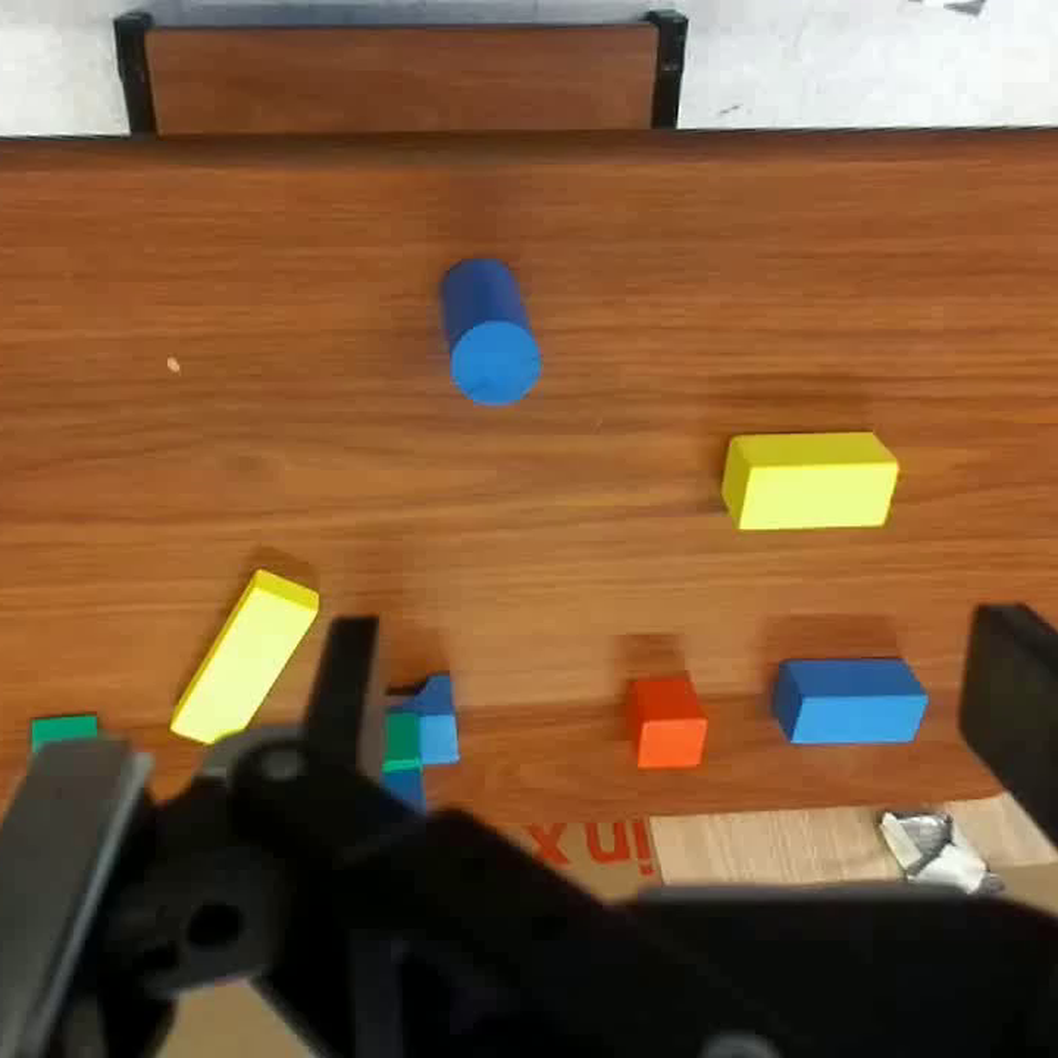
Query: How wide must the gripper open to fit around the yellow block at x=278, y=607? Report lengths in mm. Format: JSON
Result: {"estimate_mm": 31}
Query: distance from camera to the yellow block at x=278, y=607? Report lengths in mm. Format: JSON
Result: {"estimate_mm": 458}
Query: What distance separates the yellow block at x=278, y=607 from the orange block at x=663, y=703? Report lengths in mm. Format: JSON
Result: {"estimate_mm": 185}
